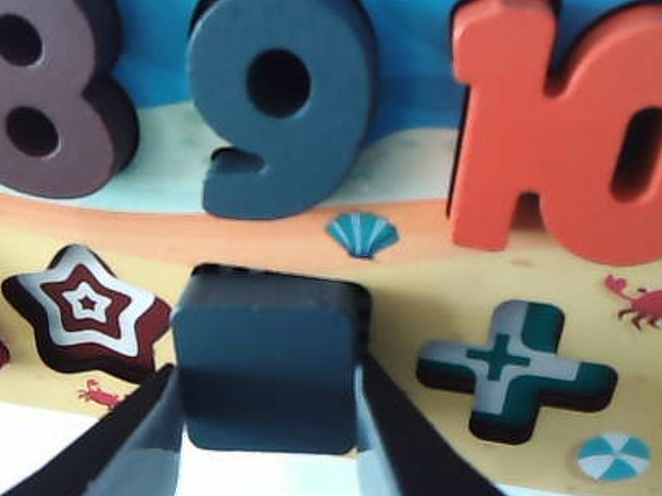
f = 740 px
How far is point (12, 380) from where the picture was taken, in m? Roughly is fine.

approx. 0.16 m

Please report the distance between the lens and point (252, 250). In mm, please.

approx. 135 mm

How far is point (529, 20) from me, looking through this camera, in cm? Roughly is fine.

approx. 10 cm

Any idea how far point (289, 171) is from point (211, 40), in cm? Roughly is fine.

approx. 2 cm

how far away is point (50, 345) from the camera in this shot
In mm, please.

approx. 161 mm

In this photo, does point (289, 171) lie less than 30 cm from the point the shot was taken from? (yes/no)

yes

